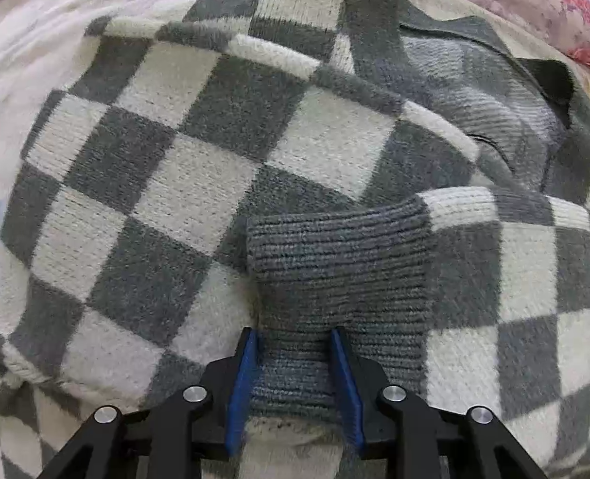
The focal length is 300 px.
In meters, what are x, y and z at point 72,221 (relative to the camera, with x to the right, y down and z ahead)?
(-0.108, -0.011, 0.116)

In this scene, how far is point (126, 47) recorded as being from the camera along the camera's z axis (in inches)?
5.05

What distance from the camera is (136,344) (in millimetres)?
111

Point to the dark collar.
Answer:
[549,79]

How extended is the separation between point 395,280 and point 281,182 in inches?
2.39

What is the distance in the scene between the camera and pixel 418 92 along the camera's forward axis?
5.43 inches

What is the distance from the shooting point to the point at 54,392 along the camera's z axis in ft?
0.344

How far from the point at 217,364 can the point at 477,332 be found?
106 millimetres

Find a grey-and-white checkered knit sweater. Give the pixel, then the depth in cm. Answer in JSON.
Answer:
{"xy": [204, 157], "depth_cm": 12.5}

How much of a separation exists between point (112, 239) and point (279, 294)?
0.262ft

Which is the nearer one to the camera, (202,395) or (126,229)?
(202,395)

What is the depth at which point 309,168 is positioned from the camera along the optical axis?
0.407 feet

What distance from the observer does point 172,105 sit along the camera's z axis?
12.8cm

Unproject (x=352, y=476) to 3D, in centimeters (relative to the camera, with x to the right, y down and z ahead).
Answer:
(2.8, 11.0, 10.6)

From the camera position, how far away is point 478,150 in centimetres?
12.8

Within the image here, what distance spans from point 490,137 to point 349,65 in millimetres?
90

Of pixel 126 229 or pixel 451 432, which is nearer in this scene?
pixel 451 432

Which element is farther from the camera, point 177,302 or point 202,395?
point 177,302

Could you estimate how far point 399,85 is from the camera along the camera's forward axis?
0.138 meters
